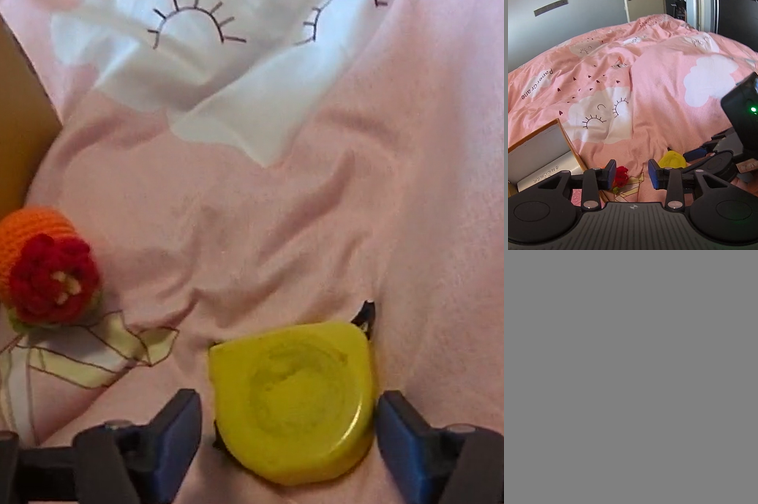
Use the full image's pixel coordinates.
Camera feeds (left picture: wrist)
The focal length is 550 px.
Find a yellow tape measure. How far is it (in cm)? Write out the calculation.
Location: (297, 408)
Edge pixels: (285, 327), (307, 484)
Apparent span = sqrt((307 - 285)^2 + (484 - 327)^2) = 159 px
Real span ≈ 4.5 cm
Distance = focal length * real span / apparent span = 550 * 4.5 / 159 = 15.6 cm
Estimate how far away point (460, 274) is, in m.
0.166
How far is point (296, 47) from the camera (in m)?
0.261
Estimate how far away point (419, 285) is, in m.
0.173
